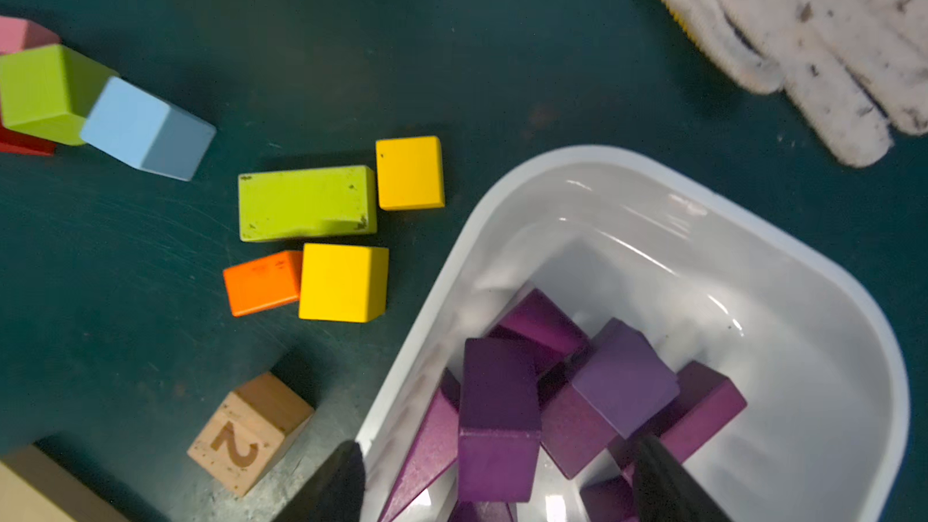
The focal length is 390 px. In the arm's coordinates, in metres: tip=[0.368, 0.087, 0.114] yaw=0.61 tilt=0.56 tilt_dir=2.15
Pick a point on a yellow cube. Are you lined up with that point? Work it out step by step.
Yellow cube: pixel (342, 281)
Going straight down, the gripper lands at: (489, 404)
Gap right in the picture ~ -0.063 m
Gap up in the picture ~ 0.042 m
Picture right, in the arm's axes = (cos(yaw), sin(yaw)) = (cos(0.61), sin(0.61)) = (0.820, 0.573)
Picture up, in the arm's axes = (-sin(yaw), cos(yaw)) = (-0.573, 0.820)
Move = gap right * picture right + gap up * picture up = -0.063 * (0.820, 0.573) + 0.042 * (-0.573, 0.820) = (-0.076, -0.002) m
Target = tip + move = (0.368, 0.087) + (-0.076, -0.002) = (0.292, 0.085) m
Length of the move = sqrt((-0.076)**2 + (-0.002)**2) = 0.076 m
Lined up (within 0.02 m)? 0.076 >= 0.02, so no
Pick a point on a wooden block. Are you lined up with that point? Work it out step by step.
Wooden block: pixel (249, 434)
Going straight down, the gripper lands at: (489, 404)
Gap right in the picture ~ -0.099 m
Gap up in the picture ~ -0.018 m
Picture right, in the arm's axes = (cos(yaw), sin(yaw)) = (cos(0.61), sin(0.61)) = (0.820, 0.573)
Picture up, in the arm's axes = (-sin(yaw), cos(yaw)) = (-0.573, 0.820)
Move = gap right * picture right + gap up * picture up = -0.099 * (0.820, 0.573) + (-0.018) * (-0.573, 0.820) = (-0.071, -0.071) m
Target = tip + move = (0.368, 0.087) + (-0.071, -0.071) = (0.297, 0.016) m
Length of the move = sqrt((-0.071)**2 + (-0.071)**2) = 0.100 m
Lined up (within 0.02 m)? 0.100 >= 0.02, so no
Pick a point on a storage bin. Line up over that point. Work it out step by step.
Storage bin: pixel (775, 336)
Going straight down, the gripper lands at: (489, 404)
Gap right in the picture ~ 0.134 m
Gap up in the picture ~ 0.020 m
Picture right, in the arm's axes = (cos(yaw), sin(yaw)) = (cos(0.61), sin(0.61)) = (0.820, 0.573)
Picture up, in the arm's axes = (-sin(yaw), cos(yaw)) = (-0.573, 0.820)
Move = gap right * picture right + gap up * picture up = 0.134 * (0.820, 0.573) + 0.020 * (-0.573, 0.820) = (0.098, 0.093) m
Target = tip + move = (0.368, 0.087) + (0.098, 0.093) = (0.466, 0.180) m
Length of the move = sqrt(0.098**2 + 0.093**2) = 0.135 m
Lined up before moving (within 0.02 m)? 0.135 >= 0.02, so no
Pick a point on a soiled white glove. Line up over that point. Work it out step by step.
Soiled white glove: pixel (823, 24)
Going straight down, the gripper lands at: (489, 404)
Gap right in the picture ~ 0.166 m
Gap up in the picture ~ 0.164 m
Picture right, in the arm's axes = (cos(yaw), sin(yaw)) = (cos(0.61), sin(0.61)) = (0.820, 0.573)
Picture up, in the arm's axes = (-sin(yaw), cos(yaw)) = (-0.573, 0.820)
Move = gap right * picture right + gap up * picture up = 0.166 * (0.820, 0.573) + 0.164 * (-0.573, 0.820) = (0.042, 0.230) m
Target = tip + move = (0.368, 0.087) + (0.042, 0.230) = (0.410, 0.317) m
Length of the move = sqrt(0.042**2 + 0.230**2) = 0.234 m
Lined up before moving (within 0.02 m)? 0.234 >= 0.02, so no
